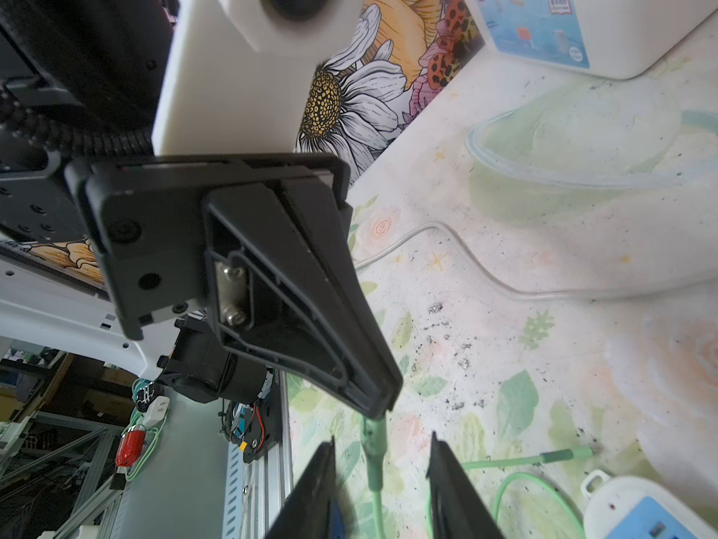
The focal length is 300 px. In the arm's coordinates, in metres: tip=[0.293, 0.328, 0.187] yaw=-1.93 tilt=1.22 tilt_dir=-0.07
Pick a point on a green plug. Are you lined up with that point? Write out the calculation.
Green plug: at (373, 429)
Where the gripper would land if lowered vertically: (543, 499)
Gap right in the image ≈ -0.006 m
Gap up in the image ≈ 0.007 m
Image right, in the arm's axes = (cos(yaw), sin(yaw)) = (cos(-1.93), sin(-1.93)) = (-0.352, -0.936)
Image up, in the arm's axes = (-sin(yaw), cos(yaw)) = (0.936, -0.352)
Move = gap right * image right + gap up * image up = -0.006 * (-0.352, -0.936) + 0.007 * (0.936, -0.352) = (0.009, 0.003) m
Target = tip + move = (0.293, 0.328) + (0.009, 0.003) = (0.302, 0.331) m
Distance to move = sqrt(0.009^2 + 0.003^2) = 0.009 m
Lined up (within 0.02 m)? 0.009 < 0.02, so yes
